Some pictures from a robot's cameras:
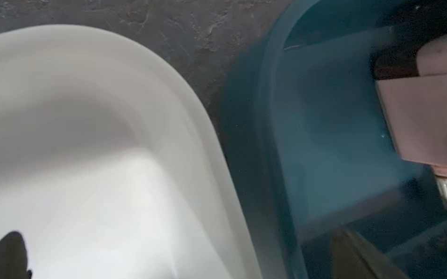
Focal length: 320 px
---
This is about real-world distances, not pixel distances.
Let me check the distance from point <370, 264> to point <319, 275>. 4.9 inches
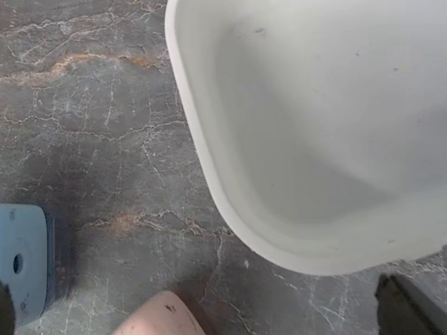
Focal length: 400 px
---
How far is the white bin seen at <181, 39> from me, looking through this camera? 7.8 inches
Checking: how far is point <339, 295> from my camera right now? 9.3 inches
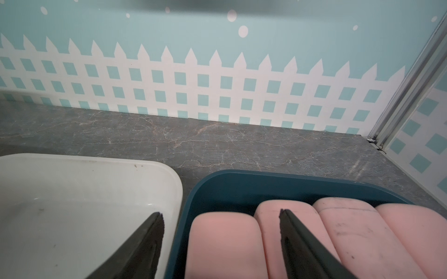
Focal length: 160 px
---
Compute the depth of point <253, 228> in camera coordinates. 4.7 inches
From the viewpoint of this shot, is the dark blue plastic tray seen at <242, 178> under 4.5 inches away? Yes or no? No
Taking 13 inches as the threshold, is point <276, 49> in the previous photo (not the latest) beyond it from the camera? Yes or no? No
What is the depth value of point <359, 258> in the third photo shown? 4.2 inches
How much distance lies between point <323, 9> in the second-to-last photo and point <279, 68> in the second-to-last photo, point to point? 1.9 inches
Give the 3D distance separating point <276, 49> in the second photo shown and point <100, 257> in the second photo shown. 6.5 inches
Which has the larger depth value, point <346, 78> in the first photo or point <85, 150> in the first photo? Point <346, 78> in the first photo
